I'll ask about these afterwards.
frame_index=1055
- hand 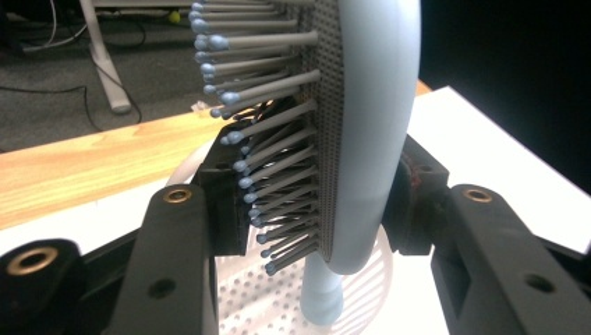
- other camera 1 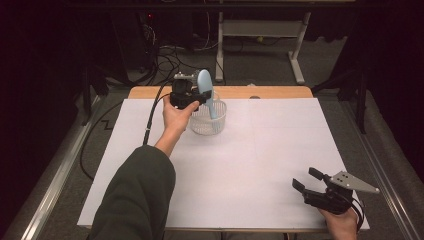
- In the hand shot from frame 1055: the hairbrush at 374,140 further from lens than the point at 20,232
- No
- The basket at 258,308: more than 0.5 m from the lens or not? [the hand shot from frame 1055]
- No
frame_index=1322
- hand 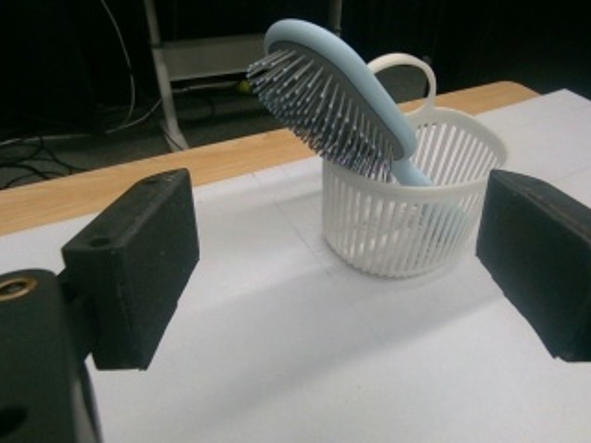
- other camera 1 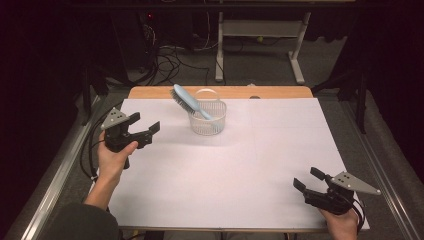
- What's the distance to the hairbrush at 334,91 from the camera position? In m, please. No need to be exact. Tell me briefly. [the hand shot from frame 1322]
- 0.21 m from the camera.
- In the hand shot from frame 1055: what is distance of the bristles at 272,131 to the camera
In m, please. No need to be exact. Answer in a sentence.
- The bristles at 272,131 sit about 0.09 m away.
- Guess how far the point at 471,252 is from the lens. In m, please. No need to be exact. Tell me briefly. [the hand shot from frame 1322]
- Maybe 0.34 m.
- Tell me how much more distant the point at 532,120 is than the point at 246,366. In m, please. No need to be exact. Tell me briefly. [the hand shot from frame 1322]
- Roughly 0.27 m farther from the camera.
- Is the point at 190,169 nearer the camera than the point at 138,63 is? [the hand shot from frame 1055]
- Yes
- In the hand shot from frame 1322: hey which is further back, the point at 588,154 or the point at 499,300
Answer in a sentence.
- The point at 588,154 is the more distant one.
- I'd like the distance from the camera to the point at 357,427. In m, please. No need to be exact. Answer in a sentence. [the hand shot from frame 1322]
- I'd estimate 0.23 m.
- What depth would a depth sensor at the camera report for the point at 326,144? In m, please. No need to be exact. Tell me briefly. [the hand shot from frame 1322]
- Roughly 0.24 m from the viewpoint.
